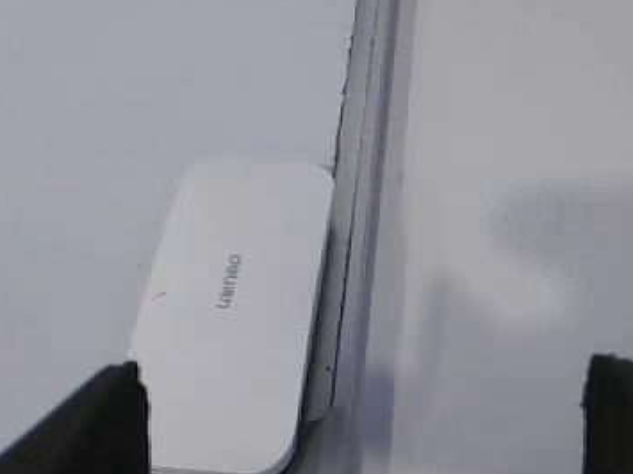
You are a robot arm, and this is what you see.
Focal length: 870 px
In camera coordinates, the point at column 632, row 32 has a depth of 43.8 centimeters.
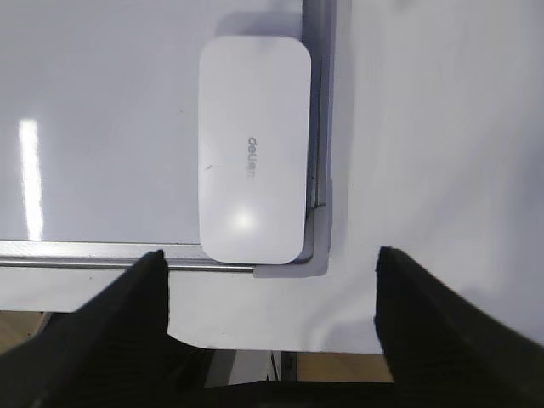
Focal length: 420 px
In camera coordinates, the point at column 174, row 341 has a depth of 30.0 centimeters.
